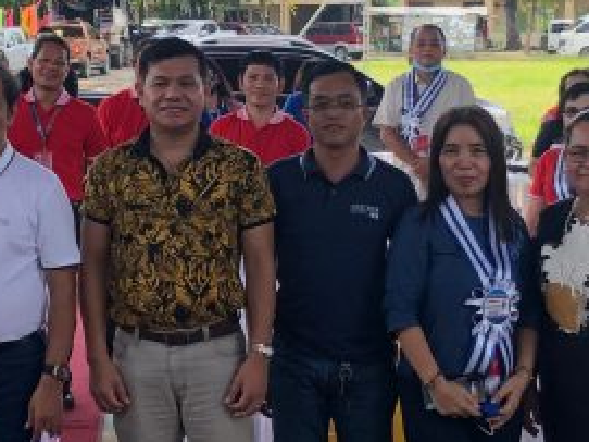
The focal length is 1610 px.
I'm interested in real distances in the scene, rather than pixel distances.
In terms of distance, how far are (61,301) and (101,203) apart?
312 mm

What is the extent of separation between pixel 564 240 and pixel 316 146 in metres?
0.78

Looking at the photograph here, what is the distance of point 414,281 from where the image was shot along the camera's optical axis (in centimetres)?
465

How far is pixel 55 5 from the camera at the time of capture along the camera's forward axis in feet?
159

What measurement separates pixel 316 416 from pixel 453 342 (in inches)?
18.8

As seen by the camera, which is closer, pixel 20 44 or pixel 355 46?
pixel 20 44

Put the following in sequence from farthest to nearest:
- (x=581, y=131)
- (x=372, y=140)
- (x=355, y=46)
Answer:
(x=355, y=46)
(x=372, y=140)
(x=581, y=131)

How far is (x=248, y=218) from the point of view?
15.3ft

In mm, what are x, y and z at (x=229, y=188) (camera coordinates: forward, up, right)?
(4668, 95, -190)

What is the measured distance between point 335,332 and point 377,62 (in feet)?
171

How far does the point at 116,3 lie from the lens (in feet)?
162

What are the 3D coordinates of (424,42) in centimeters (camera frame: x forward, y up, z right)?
(891, 99, 72)

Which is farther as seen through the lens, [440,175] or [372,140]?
[372,140]

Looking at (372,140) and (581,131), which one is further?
(372,140)

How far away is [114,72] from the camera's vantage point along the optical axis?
1833 inches

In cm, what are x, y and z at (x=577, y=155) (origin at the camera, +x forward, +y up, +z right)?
(461, 19, 80)

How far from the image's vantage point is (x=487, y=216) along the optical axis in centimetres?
474

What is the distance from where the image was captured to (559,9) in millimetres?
72483

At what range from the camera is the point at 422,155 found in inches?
332

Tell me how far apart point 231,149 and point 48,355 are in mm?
813

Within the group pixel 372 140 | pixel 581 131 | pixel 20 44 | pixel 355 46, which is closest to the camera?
pixel 581 131

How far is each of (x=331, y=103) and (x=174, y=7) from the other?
203 feet

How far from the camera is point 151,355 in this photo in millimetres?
4693
